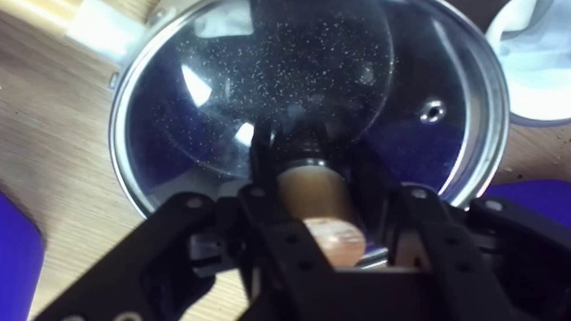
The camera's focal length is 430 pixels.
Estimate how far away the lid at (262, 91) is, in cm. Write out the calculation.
True size: about 13.6 cm
Edge pixels: (116, 96), (503, 85)
Size in pixels = sqrt((503 - 116)^2 + (96 - 85)^2) = 387 px
Depth = focal length * true size / size in pixels = 430 * 13.6 / 387 = 15.1 cm
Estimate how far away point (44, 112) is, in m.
0.28
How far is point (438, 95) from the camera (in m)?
0.16
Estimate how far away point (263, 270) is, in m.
0.10
